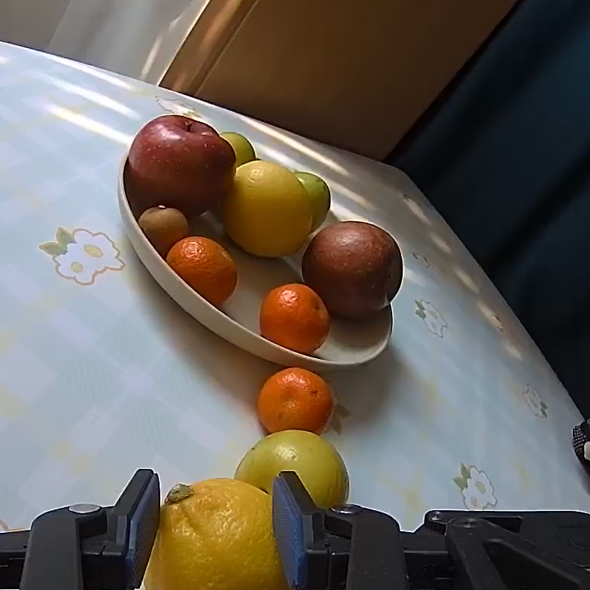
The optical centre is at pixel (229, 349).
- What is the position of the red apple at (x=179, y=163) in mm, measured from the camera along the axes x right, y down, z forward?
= (-18, -99, 285)
